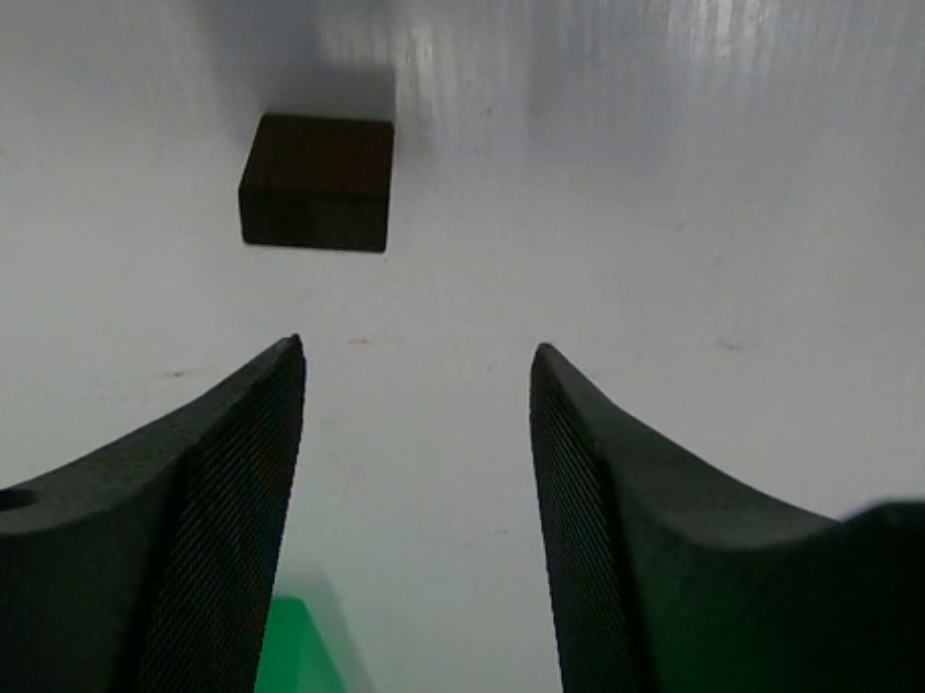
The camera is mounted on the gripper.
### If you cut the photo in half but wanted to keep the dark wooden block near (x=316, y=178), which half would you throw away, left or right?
right

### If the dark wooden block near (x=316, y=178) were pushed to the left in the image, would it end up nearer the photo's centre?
no

